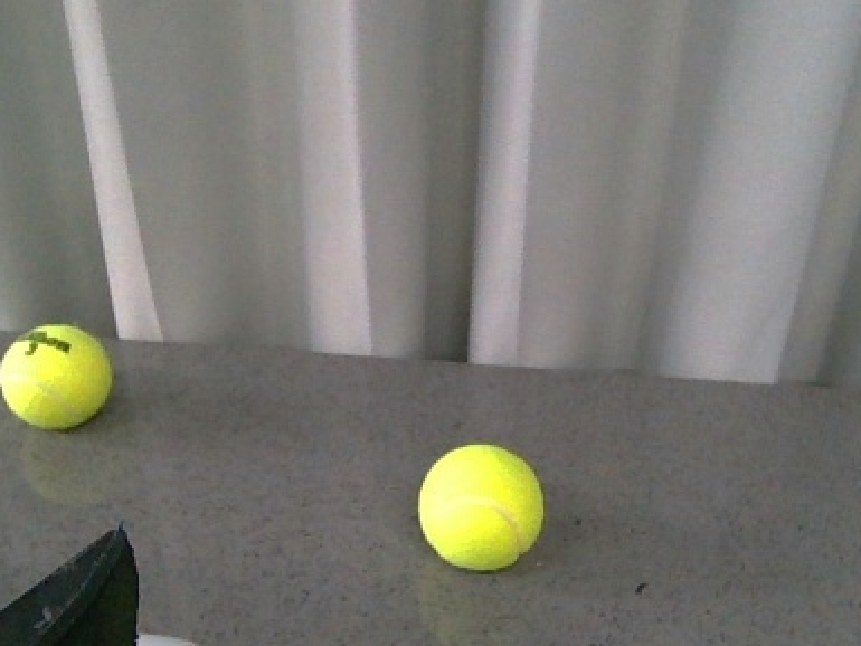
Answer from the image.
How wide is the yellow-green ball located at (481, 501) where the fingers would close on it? 6.4cm
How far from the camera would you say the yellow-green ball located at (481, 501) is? 45.2cm
